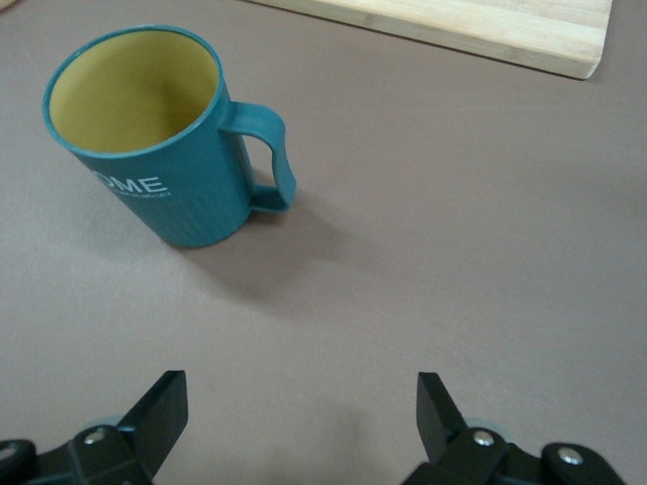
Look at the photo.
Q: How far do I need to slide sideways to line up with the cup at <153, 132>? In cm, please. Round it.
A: Left 10 cm.
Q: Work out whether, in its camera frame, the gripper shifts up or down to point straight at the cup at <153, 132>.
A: Up.
